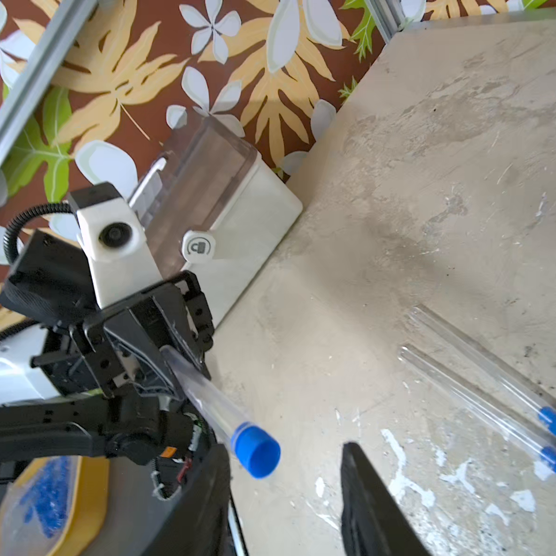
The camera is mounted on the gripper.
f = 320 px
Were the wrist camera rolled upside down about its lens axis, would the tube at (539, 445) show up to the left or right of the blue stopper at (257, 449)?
Left.
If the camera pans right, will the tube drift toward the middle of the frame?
Yes.
